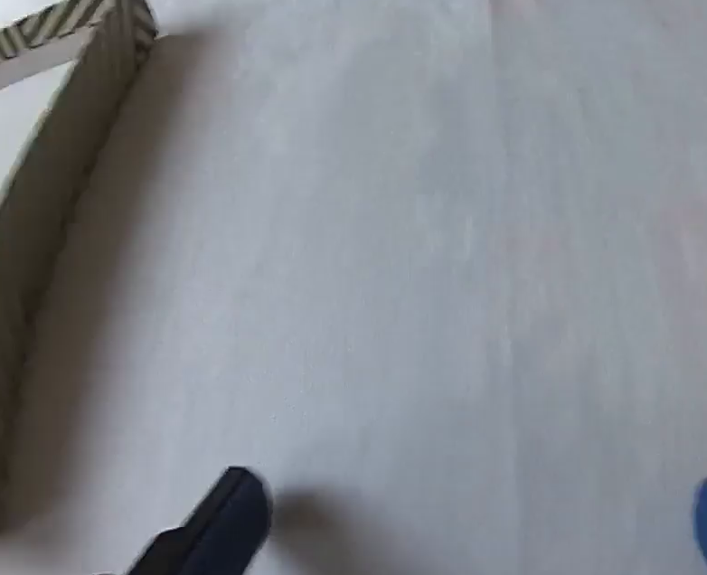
The actual distance between the spot at pixel column 587, row 241 and the spot at pixel column 589, row 496 is close to 2.6 inches.
The distance from the spot at pixel column 241, row 497 to the spot at pixel column 268, row 19 is 7.5 inches.
Comparing how far the spot at pixel column 83, row 373 and the spot at pixel column 268, row 19 are from the camera, the farther is the spot at pixel column 268, row 19.
From the viewpoint of this photo, the spot at pixel column 589, row 496 is 4.1 inches away.
